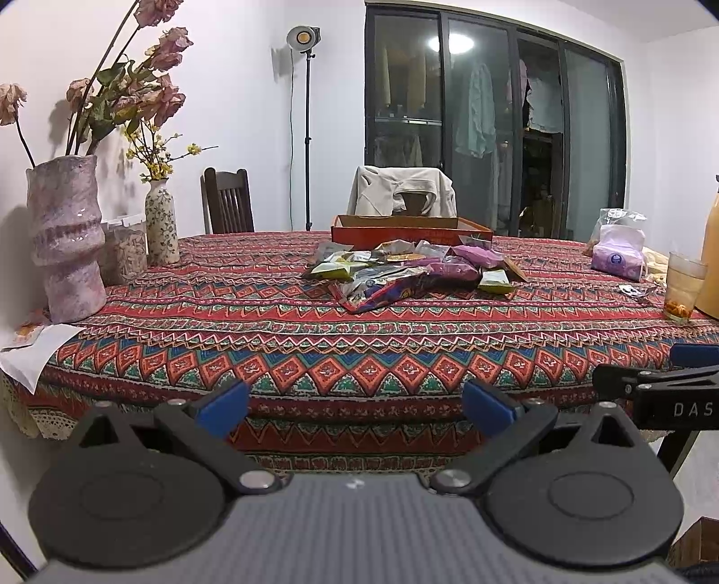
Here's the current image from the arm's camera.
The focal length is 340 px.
- Need the closer of the surface at column 418, row 84 and the surface at column 264, row 61 to the camera.
- Closer: the surface at column 264, row 61
- For this image, determine the depth of the surface at column 513, row 191.
- Roughly 7.4 ft from the viewpoint.
- Need the farther of the surface at column 338, row 348 and the surface at column 355, row 49 from the camera.
- The farther one is the surface at column 355, row 49.
- Report the point-to-point distance between the surface at column 369, row 143 and the surface at column 342, row 267.
- Looks like 6.4 ft.
- Is the surface at column 342, row 267 less than 0.74 ft away from where the picture was taken? Reply YES or NO.
- NO.
- What is the depth value of the surface at column 369, row 143?
- 7.0 ft, roughly.
